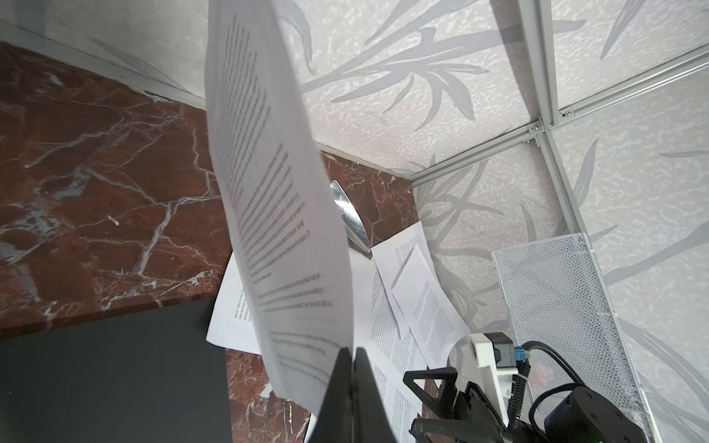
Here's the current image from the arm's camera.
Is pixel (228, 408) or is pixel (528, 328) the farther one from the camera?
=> pixel (528, 328)
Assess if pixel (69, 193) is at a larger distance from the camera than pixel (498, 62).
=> nope
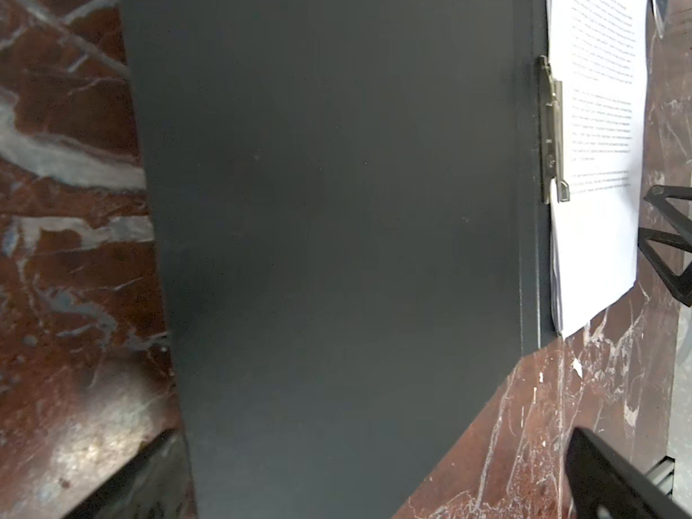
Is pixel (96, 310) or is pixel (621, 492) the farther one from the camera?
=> pixel (96, 310)
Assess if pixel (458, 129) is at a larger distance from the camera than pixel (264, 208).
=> yep
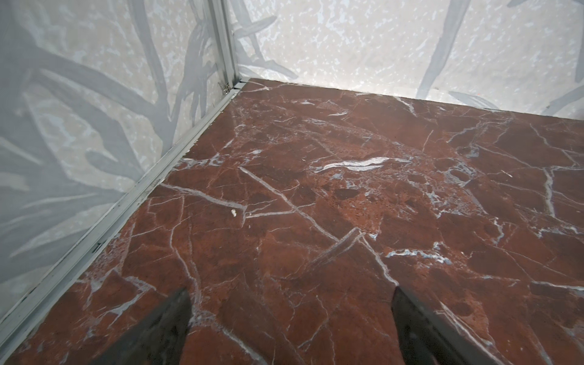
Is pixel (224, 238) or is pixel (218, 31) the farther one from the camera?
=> pixel (218, 31)
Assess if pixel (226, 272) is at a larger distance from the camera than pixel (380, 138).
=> nope
